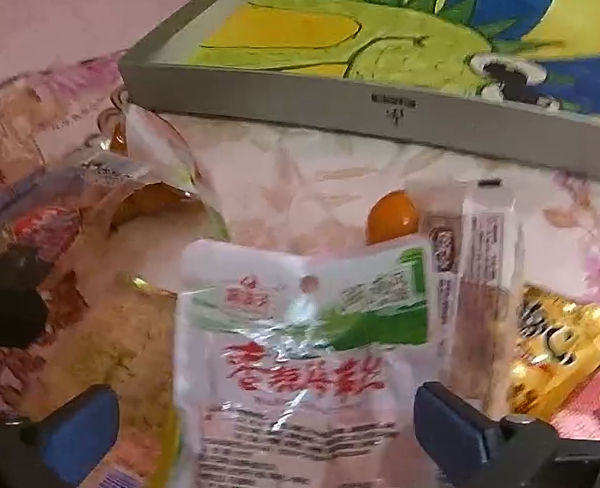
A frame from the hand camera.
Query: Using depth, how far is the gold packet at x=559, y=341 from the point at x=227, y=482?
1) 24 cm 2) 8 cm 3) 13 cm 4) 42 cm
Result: 3
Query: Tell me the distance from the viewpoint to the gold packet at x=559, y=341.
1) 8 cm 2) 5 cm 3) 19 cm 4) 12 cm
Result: 3
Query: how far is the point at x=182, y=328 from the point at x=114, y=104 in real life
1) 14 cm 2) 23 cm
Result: 2
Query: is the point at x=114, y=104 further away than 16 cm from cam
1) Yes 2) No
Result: 1
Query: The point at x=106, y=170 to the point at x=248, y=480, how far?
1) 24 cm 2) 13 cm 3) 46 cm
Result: 2
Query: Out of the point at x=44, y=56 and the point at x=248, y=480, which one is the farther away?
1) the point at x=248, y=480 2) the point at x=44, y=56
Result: 2
